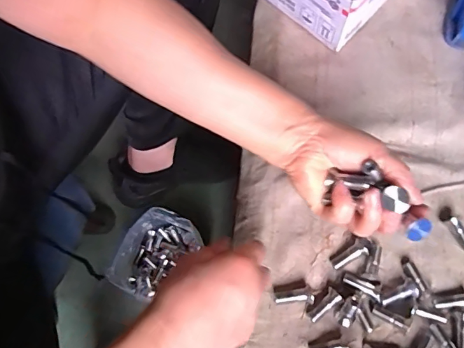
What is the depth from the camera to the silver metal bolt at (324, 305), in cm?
41.0
